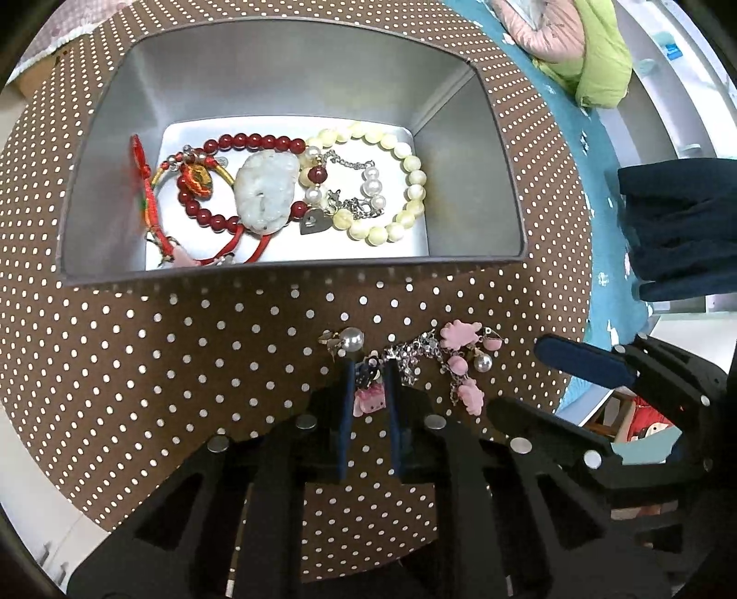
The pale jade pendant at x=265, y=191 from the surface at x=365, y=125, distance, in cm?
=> Just about 7.1 centimeters.
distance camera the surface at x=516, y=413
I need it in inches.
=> It's about 3.5 inches away.
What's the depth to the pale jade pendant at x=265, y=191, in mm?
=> Close to 107 millimeters.
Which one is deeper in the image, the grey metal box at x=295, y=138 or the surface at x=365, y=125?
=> It would be the surface at x=365, y=125.
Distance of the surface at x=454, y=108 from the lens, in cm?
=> Its depth is about 10.5 centimeters.
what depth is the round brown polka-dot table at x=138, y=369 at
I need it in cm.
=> The round brown polka-dot table at x=138, y=369 sits about 9.7 centimeters away.
